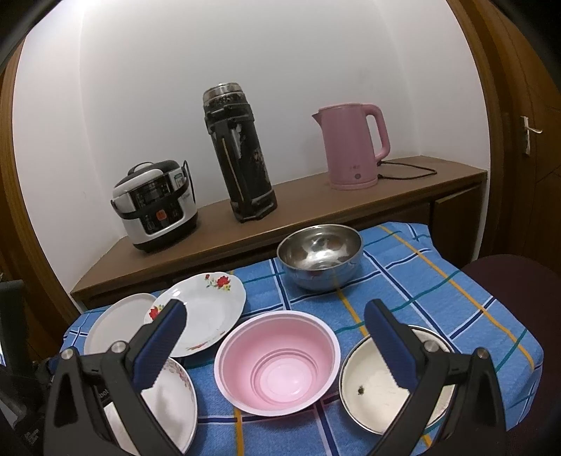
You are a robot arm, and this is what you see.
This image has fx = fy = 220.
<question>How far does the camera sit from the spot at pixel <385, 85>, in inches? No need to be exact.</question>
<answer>26 inches</answer>
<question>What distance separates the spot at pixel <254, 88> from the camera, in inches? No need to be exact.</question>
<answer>25 inches</answer>
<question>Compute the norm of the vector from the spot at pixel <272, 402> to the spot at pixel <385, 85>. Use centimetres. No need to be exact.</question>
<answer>108 centimetres</answer>
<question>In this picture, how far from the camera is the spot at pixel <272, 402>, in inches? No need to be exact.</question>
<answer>7 inches</answer>
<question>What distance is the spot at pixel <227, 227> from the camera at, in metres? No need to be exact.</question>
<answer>0.50 metres</answer>
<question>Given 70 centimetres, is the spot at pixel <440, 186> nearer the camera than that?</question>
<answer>Yep</answer>
